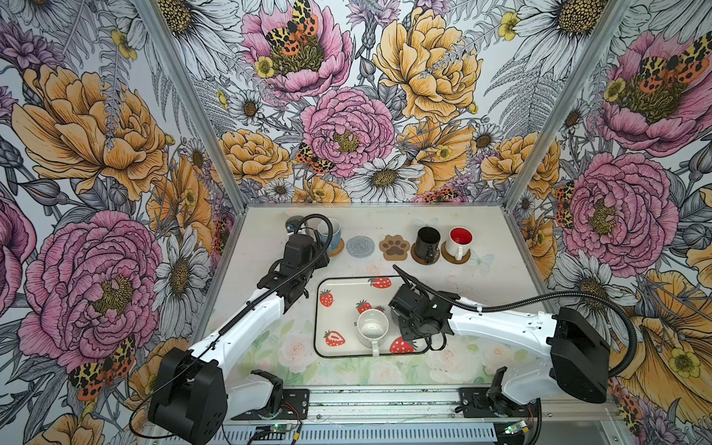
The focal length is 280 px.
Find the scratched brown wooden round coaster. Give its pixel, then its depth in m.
(413, 249), 1.075 m
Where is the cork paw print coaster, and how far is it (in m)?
(394, 248), 1.098 m
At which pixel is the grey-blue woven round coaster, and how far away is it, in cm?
(358, 246), 109.4 cm
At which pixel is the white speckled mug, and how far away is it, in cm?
(373, 325), 87.9 cm
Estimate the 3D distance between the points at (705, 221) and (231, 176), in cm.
137.5
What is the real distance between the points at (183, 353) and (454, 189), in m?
1.119
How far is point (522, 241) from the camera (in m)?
1.186
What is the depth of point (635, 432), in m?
0.706
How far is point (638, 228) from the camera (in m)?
0.700
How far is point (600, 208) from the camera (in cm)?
80.4
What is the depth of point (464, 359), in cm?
83.6
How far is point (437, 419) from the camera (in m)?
0.734
